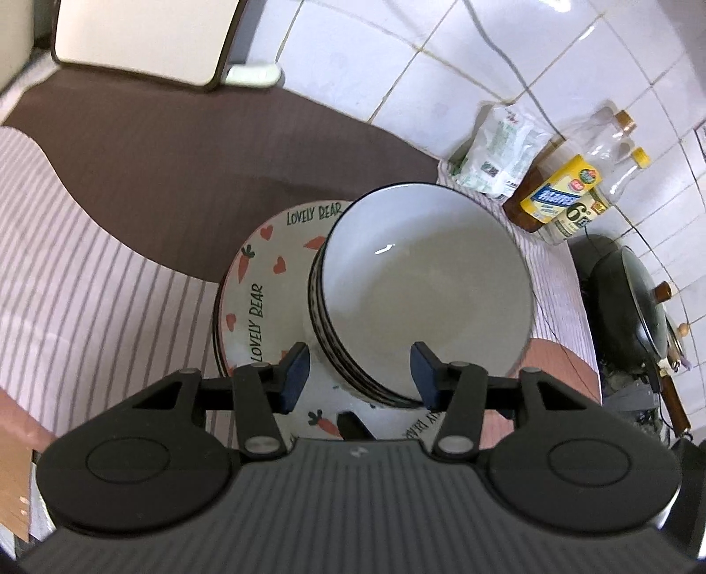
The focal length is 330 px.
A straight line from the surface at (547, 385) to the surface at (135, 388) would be two hundred eighteen millimetres long.
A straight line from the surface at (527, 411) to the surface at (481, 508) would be thirty-four millimetres long.
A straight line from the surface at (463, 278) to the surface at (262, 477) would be one hundred sixty-six millimetres long.
